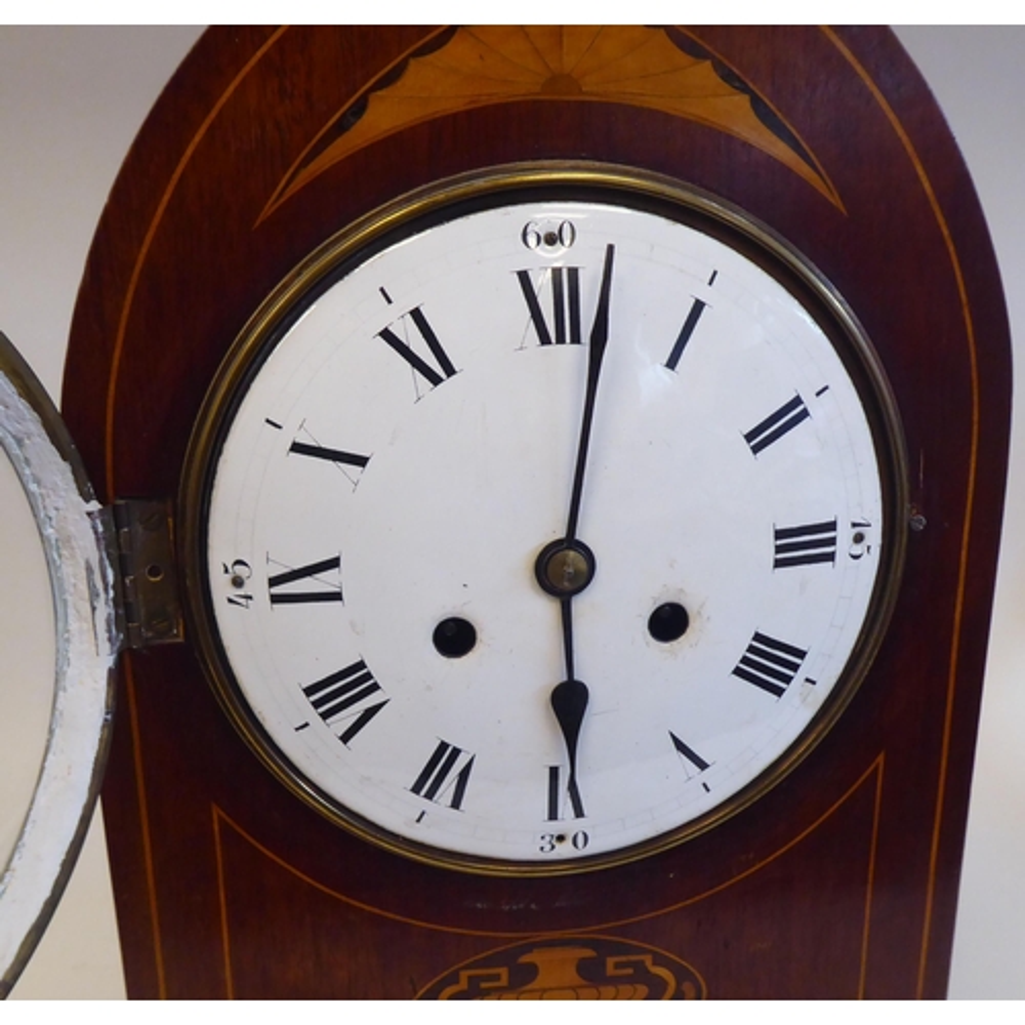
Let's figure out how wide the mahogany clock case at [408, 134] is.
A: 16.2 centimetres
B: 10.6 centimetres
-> A
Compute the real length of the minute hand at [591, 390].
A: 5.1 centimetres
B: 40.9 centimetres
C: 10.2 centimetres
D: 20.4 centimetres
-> A
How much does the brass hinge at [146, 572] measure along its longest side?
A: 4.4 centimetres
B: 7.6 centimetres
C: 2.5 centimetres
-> C
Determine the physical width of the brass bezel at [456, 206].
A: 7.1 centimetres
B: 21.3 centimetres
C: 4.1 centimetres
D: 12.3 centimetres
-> D
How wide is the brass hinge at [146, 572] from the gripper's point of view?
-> 1.0 centimetres.
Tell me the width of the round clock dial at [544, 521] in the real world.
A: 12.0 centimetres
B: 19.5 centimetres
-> A
